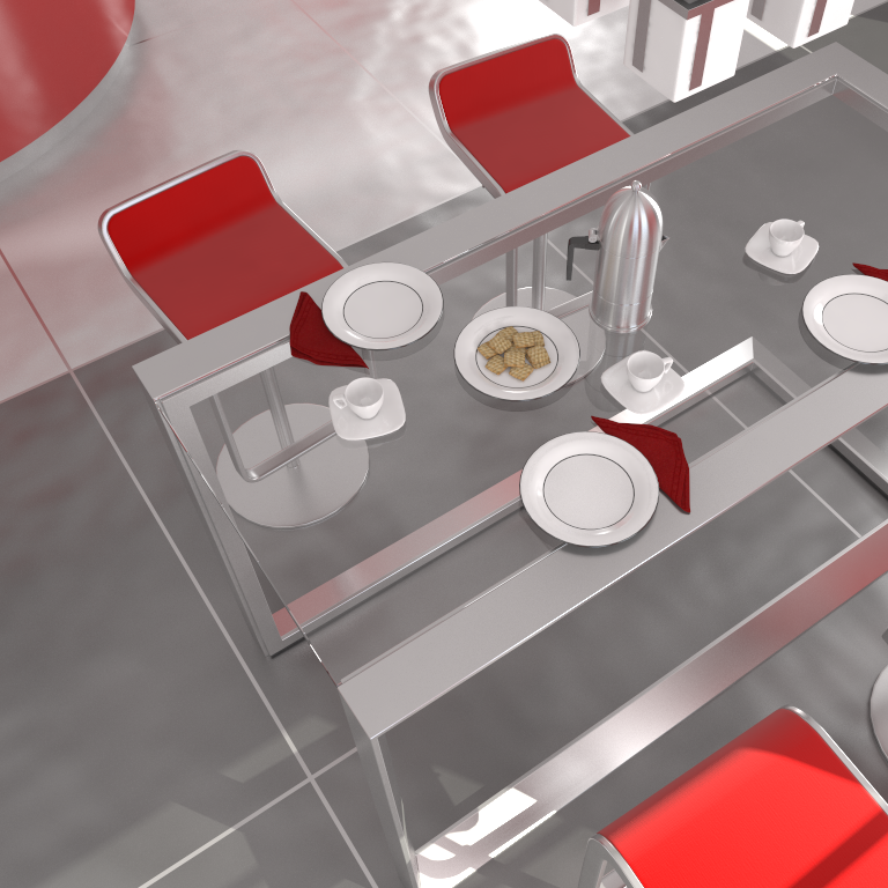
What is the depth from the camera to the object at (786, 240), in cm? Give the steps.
Edge pixels: (785, 218), (785, 256)
Physical size across the line of sight ≈ 7.0 cm
Size in the image = 256 - 218 = 38 px
Focal length ≈ 1030 px
Distance = focal length · physical size / size in the image = 1030 · 7.0 / 38 = 189.7 cm
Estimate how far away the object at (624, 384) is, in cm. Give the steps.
Edge pixels: (609, 393), (671, 359)
Physical size across the line of sight ≈ 12.0 cm
Size in the image = √((671 - 609)² + (393 - 359)²) = 71 px
Distance = focal length · physical size / size in the image = 1030 · 12.0 / 71 = 174.1 cm
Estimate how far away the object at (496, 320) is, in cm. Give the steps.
Edge pixels: (453, 352), (579, 352)
Physical size across the line of sight ≈ 21.5 cm
Size in the image = 579 - 453 = 126 px
Distance = focal length · physical size / size in the image = 1030 · 21.5 / 126 = 175.8 cm
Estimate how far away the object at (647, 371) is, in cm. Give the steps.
Edge pixels: (626, 362), (672, 362)
Physical size across the line of sight ≈ 7.6 cm
Size in the image = 672 - 626 = 46 px
Distance = focal length · physical size / size in the image = 1030 · 7.6 / 46 = 170.2 cm
